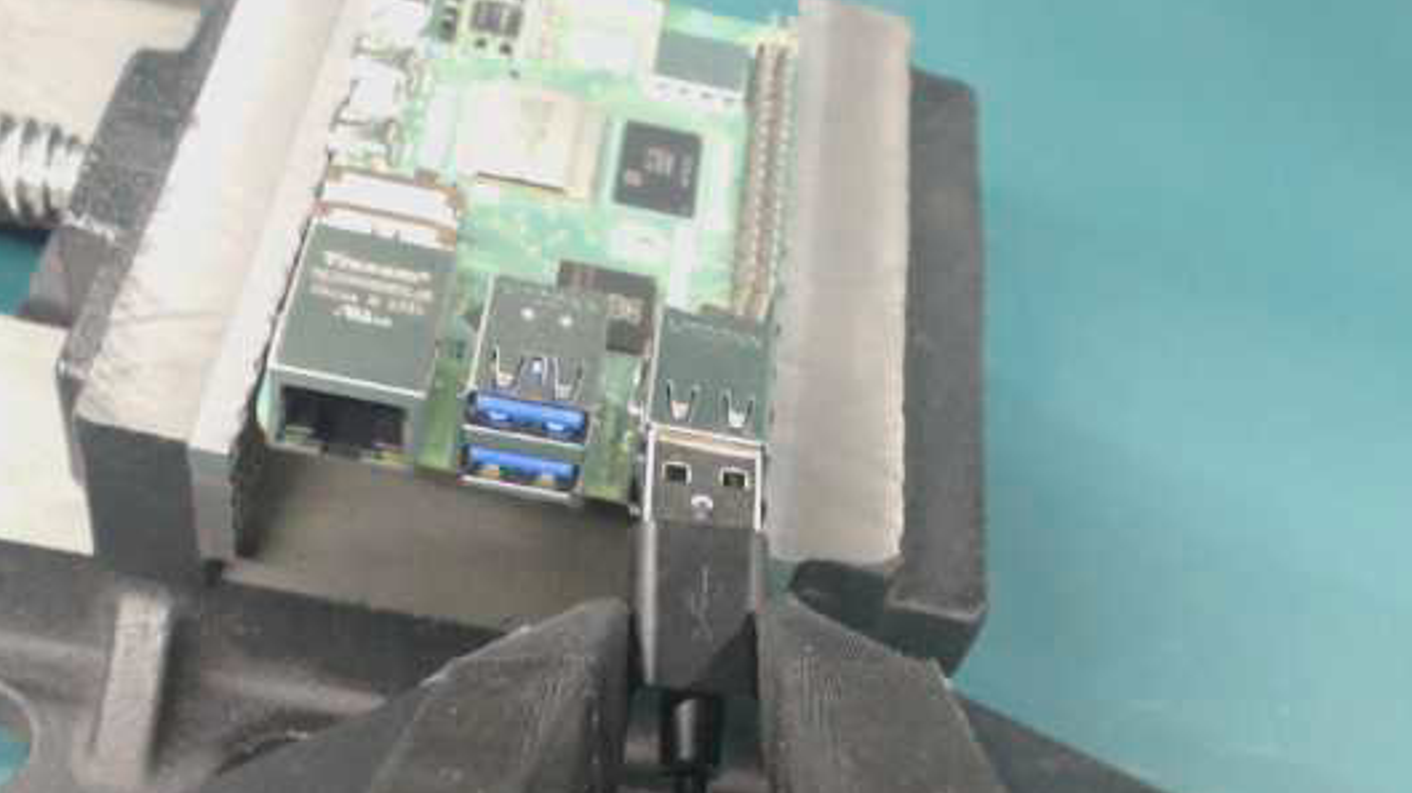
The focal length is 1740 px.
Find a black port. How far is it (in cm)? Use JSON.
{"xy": [353, 428], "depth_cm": 19.6}
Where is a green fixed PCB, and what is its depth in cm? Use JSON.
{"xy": [567, 166], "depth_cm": 23.0}
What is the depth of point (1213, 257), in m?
0.35
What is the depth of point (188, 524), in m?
0.20
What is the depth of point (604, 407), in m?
0.21
